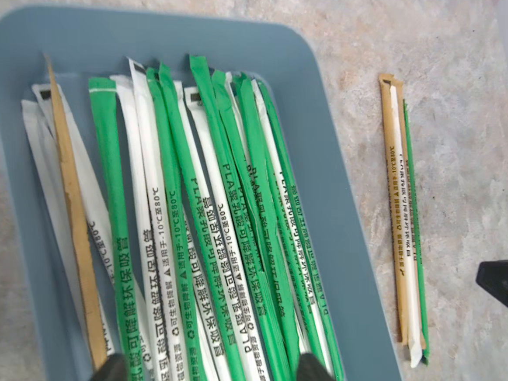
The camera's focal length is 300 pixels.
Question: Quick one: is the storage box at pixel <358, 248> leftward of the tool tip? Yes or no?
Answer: No.

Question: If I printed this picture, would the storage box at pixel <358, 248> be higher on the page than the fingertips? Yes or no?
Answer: Yes.

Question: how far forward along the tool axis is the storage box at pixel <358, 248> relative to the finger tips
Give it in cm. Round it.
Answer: The storage box at pixel <358, 248> is 9 cm ahead.

